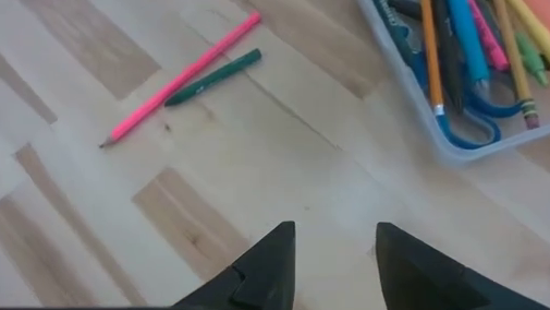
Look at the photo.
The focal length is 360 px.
If I nudge the green pen at pixel (x=242, y=62) closer to the pink pen at pixel (x=496, y=56), which way does it travel in the photo, right or left? right
Wiping the photo from its right edge toward its left edge, which gets reached sooner, the green pen at pixel (x=242, y=62) or the pink pen at pixel (x=496, y=56)? the pink pen
